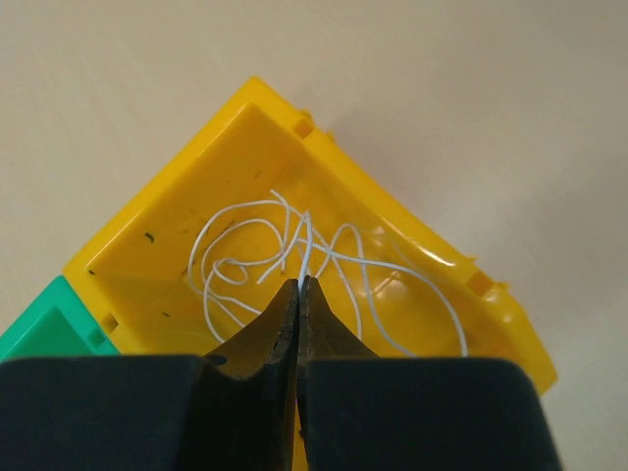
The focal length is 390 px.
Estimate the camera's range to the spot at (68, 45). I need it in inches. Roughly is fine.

12

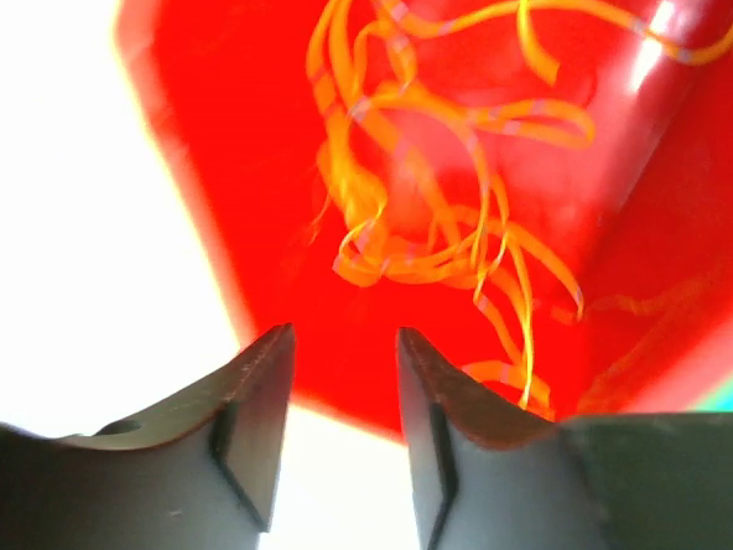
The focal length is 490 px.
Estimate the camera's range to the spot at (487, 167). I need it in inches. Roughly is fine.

6

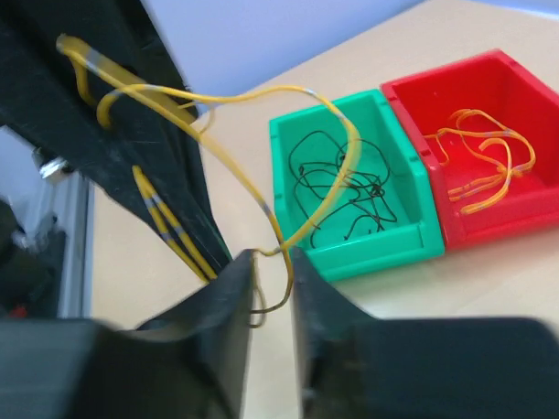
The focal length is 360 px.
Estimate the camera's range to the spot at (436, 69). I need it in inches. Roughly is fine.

14

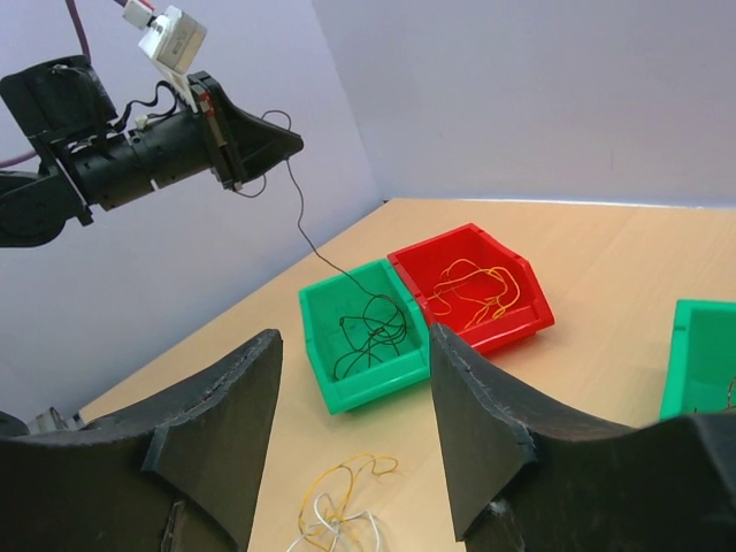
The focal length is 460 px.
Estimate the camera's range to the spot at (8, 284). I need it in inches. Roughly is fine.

25

